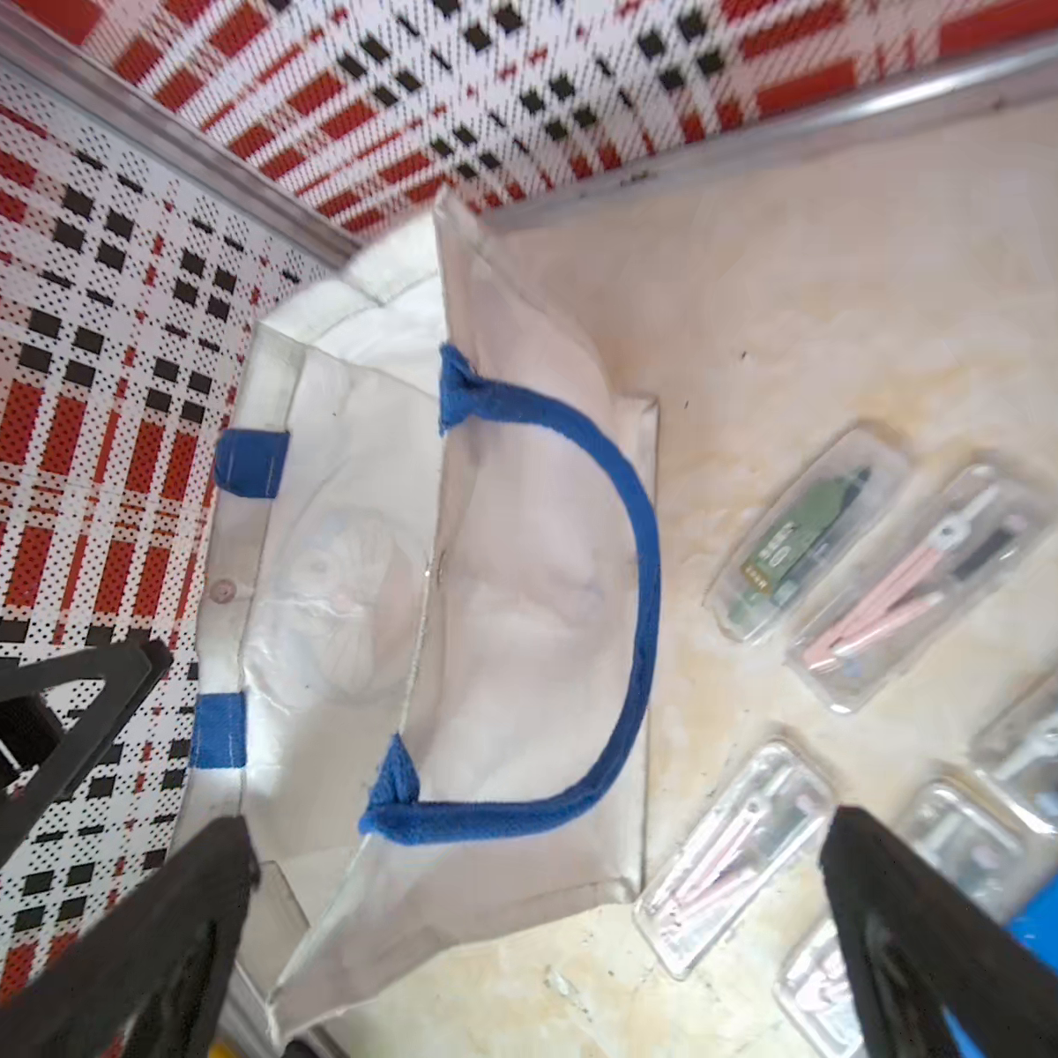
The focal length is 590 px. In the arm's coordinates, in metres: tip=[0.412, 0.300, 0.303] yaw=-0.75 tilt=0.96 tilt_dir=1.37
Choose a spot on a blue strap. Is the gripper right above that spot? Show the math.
Blue strap: at (251, 450)
Spot straight below the gripper: (851, 768)
Offset right in the image ≈ -0.256 m
Offset up in the image ≈ 0.163 m
Image right, in the arm's axes = (cos(yaw), sin(yaw)) = (cos(-0.75), sin(-0.75)) = (0.732, -0.682)
Image up, in the arm's axes = (-sin(yaw), cos(yaw)) = (0.682, 0.732)
Move = offset right × image right + offset up × image up = -0.256 × (0.732, -0.682) + 0.163 × (0.682, 0.732) = (-0.076, 0.294) m
New position = tip + move = (0.412, 0.300) + (-0.076, 0.294) = (0.336, 0.594) m
Distance to move = √((-0.076)² + 0.294²) = 0.304 m
Lined up (within 0.02 m)? 0.304 ≥ 0.02, so no
